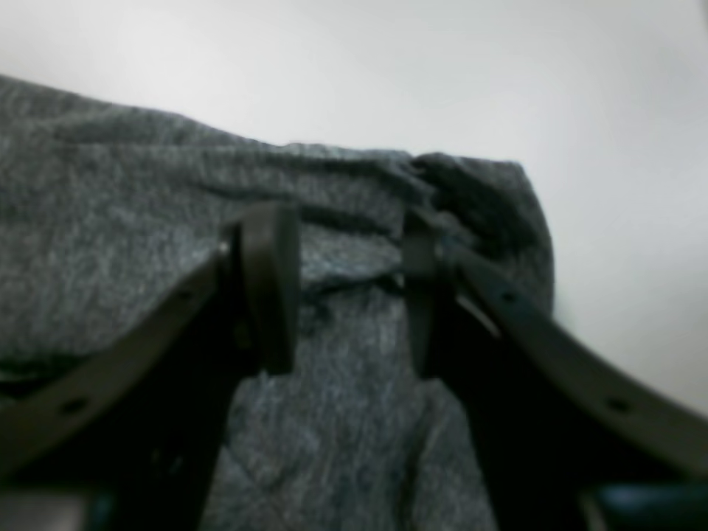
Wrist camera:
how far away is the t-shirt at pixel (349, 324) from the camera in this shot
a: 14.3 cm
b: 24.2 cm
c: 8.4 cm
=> a
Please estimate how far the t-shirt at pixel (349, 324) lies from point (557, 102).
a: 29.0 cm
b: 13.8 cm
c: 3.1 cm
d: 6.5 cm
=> b
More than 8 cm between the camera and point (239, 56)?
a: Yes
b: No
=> a
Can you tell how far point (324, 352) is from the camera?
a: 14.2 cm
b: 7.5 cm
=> a
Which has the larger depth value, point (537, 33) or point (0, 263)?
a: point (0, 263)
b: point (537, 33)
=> b
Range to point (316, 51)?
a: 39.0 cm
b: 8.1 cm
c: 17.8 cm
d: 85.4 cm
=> c
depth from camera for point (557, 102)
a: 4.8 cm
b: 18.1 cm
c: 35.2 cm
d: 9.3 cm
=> b
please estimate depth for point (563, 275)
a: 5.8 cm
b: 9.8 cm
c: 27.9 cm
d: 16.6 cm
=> d
